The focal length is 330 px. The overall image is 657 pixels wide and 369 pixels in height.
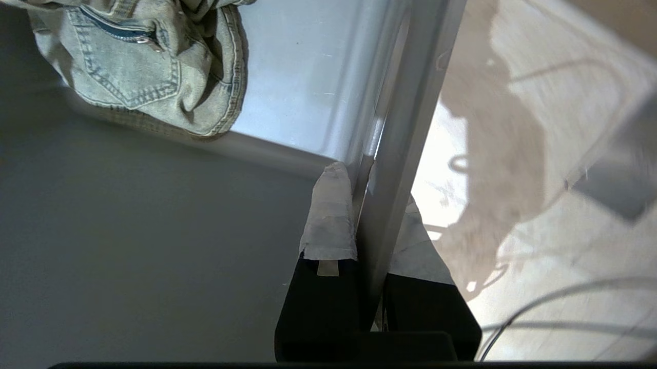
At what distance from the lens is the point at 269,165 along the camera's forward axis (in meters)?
0.31

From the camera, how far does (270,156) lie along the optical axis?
31.6 centimetres

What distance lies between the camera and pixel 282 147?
0.32 m

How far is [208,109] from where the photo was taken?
310 millimetres
